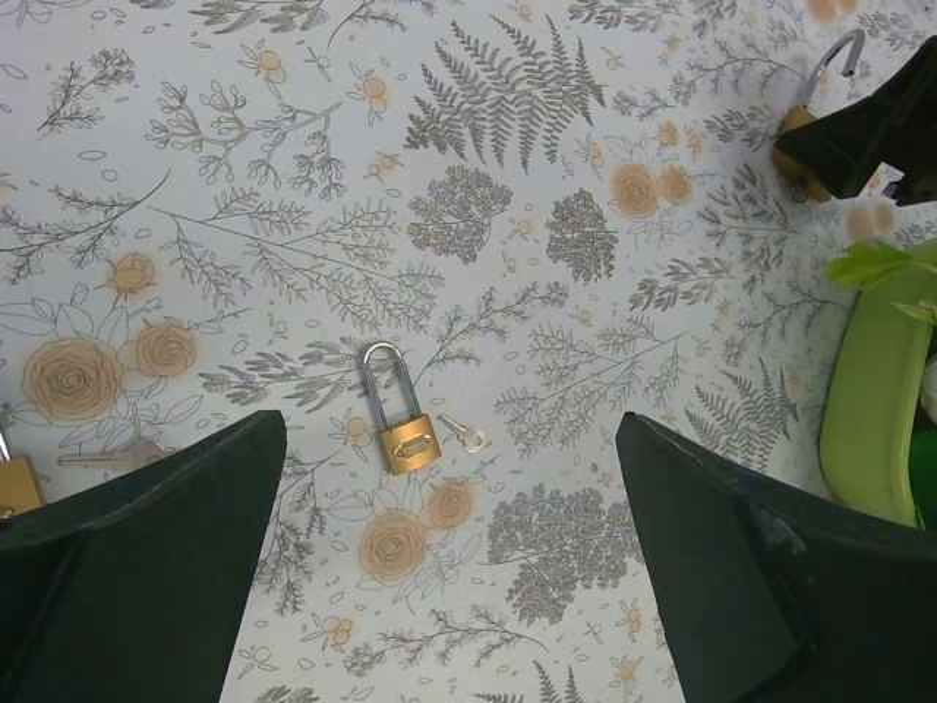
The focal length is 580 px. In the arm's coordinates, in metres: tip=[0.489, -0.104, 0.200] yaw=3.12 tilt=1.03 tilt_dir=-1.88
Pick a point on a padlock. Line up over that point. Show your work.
Padlock: pixel (412, 445)
Spot straight below the gripper: (312, 416)
Offset right in the image ≈ 0.052 m
Offset up in the image ≈ -0.016 m
Image right, in the arm's axes = (cos(yaw), sin(yaw)) = (cos(3.12), sin(3.12)) = (-1.000, 0.022)
Image up, in the arm's axes = (-sin(yaw), cos(yaw)) = (-0.022, -1.000)
Move = offset right · image right + offset up · image up = 0.052 · (-1.000, 0.022) + (-0.016) · (-0.022, -1.000) = (-0.052, 0.017) m
Target = tip + move = (0.489, -0.104) + (-0.052, 0.017) = (0.437, -0.087) m
Length of the move = √((-0.052)² + 0.017²) = 0.055 m
Lined up before the move (within 0.02 m)? 0.055 ≥ 0.02, so no
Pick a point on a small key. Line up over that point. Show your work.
Small key: pixel (470, 435)
Spot straight below the gripper: (312, 416)
Offset right in the image ≈ 0.094 m
Offset up in the image ≈ -0.012 m
Image right, in the arm's axes = (cos(yaw), sin(yaw)) = (cos(3.12), sin(3.12)) = (-1.000, 0.022)
Image up, in the arm's axes = (-sin(yaw), cos(yaw)) = (-0.022, -1.000)
Move = offset right · image right + offset up · image up = 0.094 · (-1.000, 0.022) + (-0.012) · (-0.022, -1.000) = (-0.094, 0.014) m
Target = tip + move = (0.489, -0.104) + (-0.094, 0.014) = (0.395, -0.090) m
Length of the move = √((-0.094)² + 0.014²) = 0.095 m
Lined up before the move (within 0.02 m)? 0.095 ≥ 0.02, so no
